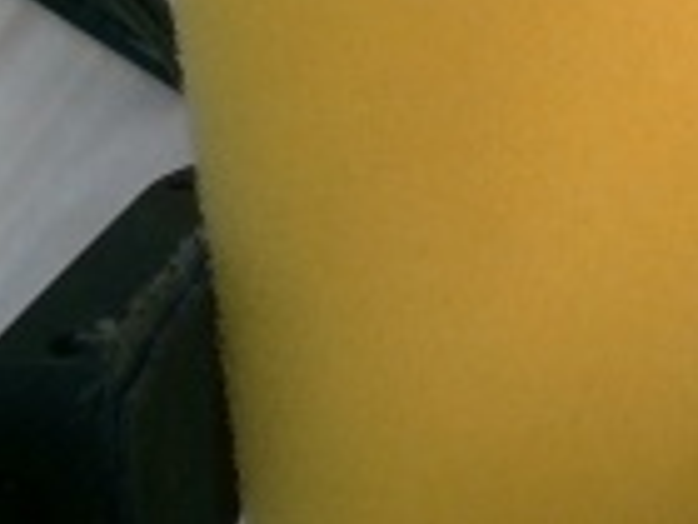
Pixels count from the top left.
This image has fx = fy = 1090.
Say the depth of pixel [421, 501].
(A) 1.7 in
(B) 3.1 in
B
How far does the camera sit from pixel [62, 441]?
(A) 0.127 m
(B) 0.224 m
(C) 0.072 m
C
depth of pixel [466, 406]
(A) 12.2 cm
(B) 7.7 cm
B
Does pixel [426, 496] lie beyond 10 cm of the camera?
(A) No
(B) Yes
A
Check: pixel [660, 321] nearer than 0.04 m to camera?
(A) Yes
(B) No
B
